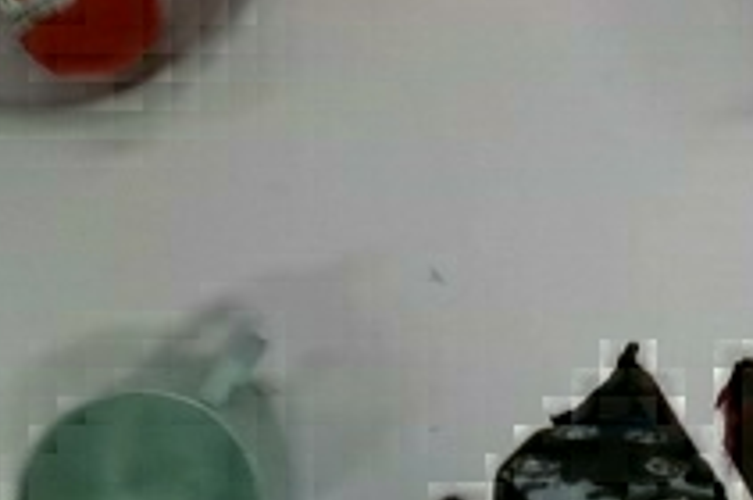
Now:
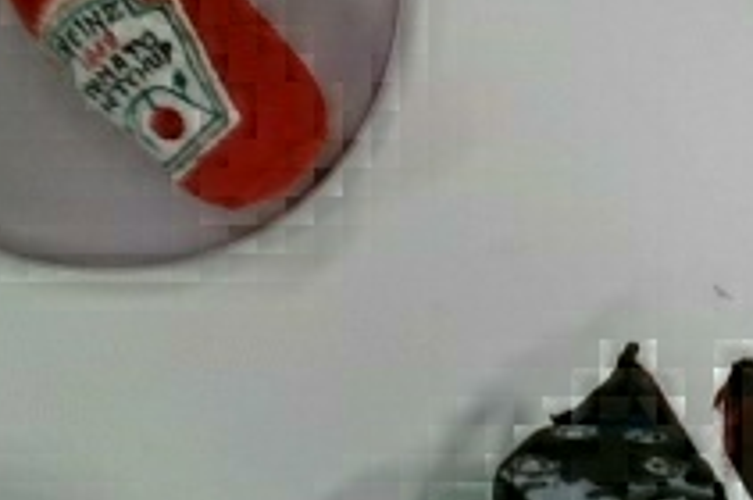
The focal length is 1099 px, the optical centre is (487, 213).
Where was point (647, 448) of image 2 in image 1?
on the gripper
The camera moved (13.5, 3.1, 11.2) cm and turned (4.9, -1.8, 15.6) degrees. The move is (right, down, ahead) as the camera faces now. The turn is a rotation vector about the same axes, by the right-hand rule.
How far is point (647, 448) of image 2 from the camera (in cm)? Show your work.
In image 1: it moves with the camera, so can't triangulate
Estimated depth ≈ 13.2 cm
